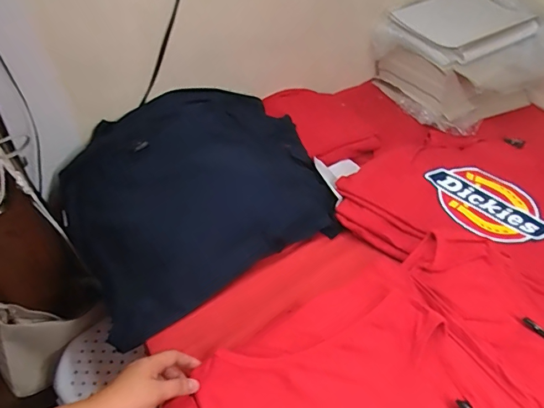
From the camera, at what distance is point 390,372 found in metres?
0.608

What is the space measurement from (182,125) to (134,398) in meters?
0.488

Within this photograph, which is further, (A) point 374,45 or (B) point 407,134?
(A) point 374,45

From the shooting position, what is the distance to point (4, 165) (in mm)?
656

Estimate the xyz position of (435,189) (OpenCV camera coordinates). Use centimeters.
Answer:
(30.4, -2.7, 81.7)

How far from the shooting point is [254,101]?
0.999 metres

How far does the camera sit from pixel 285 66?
1.079m

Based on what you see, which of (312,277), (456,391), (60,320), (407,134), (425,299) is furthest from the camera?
(407,134)

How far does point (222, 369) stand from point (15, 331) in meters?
0.467

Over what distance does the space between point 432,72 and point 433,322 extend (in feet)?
1.952

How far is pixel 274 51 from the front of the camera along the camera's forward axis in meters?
1.046

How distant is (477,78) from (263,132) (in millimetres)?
485

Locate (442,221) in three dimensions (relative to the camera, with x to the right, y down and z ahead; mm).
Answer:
(301, 31, 780)

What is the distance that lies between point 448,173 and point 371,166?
0.145 m

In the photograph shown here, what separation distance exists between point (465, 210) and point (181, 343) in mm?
548

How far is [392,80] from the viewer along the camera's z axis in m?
1.083

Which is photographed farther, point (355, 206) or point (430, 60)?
point (430, 60)

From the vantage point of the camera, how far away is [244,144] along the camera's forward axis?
861mm

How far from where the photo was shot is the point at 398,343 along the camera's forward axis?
632 mm

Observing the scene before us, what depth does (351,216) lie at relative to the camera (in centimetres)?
80.4

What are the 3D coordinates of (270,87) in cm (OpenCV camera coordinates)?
(-0.5, -29.0, 109.5)

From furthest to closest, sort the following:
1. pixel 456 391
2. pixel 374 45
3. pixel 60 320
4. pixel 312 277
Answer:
pixel 374 45 > pixel 60 320 > pixel 312 277 > pixel 456 391

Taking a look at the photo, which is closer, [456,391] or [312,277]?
[456,391]
